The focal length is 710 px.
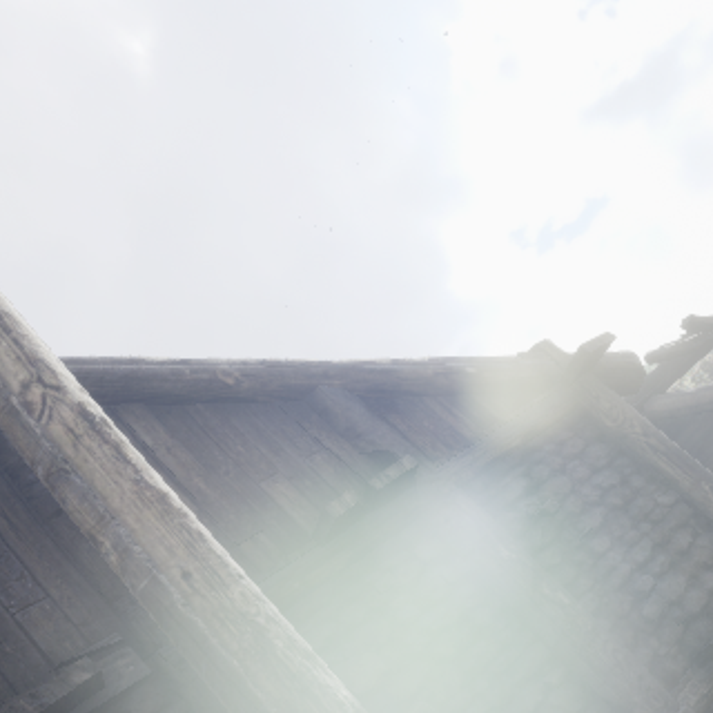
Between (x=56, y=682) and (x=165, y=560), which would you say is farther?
(x=56, y=682)

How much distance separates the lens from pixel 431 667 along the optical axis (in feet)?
17.5

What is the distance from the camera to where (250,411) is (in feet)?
22.3

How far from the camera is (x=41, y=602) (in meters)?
5.33

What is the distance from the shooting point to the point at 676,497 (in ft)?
22.1

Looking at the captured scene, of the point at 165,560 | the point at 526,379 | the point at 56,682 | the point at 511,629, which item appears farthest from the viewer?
the point at 526,379

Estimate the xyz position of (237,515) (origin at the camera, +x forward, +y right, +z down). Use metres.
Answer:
(6.00, -0.93, 1.35)

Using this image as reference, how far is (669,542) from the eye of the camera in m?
6.39

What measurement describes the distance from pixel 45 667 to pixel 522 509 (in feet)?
13.0

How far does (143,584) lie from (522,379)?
505 centimetres

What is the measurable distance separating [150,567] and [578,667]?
12.2 ft

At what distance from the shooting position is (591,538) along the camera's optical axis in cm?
629

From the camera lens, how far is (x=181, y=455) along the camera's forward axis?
6306mm

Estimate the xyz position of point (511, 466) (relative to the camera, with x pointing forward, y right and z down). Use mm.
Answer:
(6797, 1545, 1111)

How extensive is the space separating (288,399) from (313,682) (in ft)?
13.5

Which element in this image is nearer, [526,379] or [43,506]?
[43,506]

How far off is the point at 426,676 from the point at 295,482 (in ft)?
6.65

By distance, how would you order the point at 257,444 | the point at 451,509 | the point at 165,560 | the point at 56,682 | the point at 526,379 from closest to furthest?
the point at 165,560 → the point at 56,682 → the point at 451,509 → the point at 257,444 → the point at 526,379

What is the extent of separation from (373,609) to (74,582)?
7.14 ft

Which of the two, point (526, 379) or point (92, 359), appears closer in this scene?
point (92, 359)

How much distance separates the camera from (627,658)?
5.32 metres

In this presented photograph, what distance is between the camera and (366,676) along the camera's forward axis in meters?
5.16

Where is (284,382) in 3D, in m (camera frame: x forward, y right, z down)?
(6.91, -0.61, 0.29)
